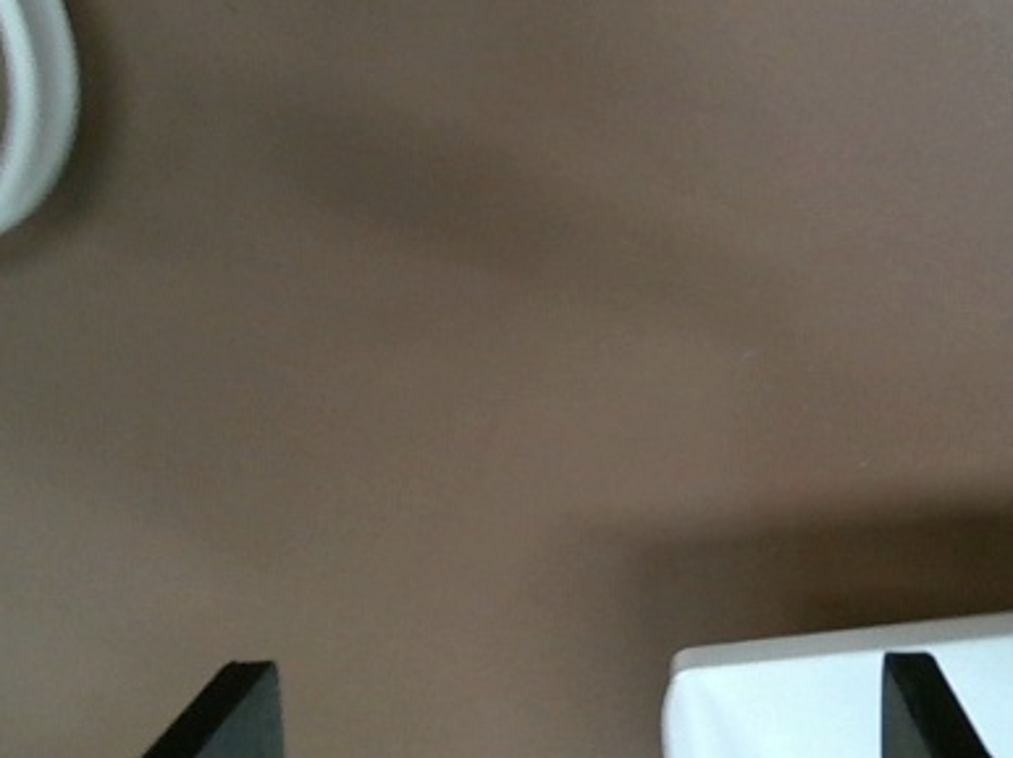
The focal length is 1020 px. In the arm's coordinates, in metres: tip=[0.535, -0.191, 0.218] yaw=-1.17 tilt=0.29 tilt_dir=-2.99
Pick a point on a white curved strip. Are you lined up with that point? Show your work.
White curved strip: pixel (43, 95)
Spot straight below the gripper: (663, 253)
Offset right in the picture ≈ -0.210 m
Offset up in the picture ≈ 0.062 m
Picture right, in the arm's axes = (cos(yaw), sin(yaw)) = (cos(-1.17), sin(-1.17)) = (0.390, -0.921)
Picture up, in the arm's axes = (-sin(yaw), cos(yaw)) = (0.921, 0.390)
Move = offset right * picture right + offset up * picture up = -0.210 * (0.390, -0.921) + 0.062 * (0.921, 0.390) = (-0.025, 0.218) m
New position = tip + move = (0.535, -0.191) + (-0.025, 0.218) = (0.510, 0.027) m
Length of the move = sqrt((-0.025)^2 + 0.218^2) = 0.219 m
Lined up (within 0.02 m)? 0.219 >= 0.02, so no
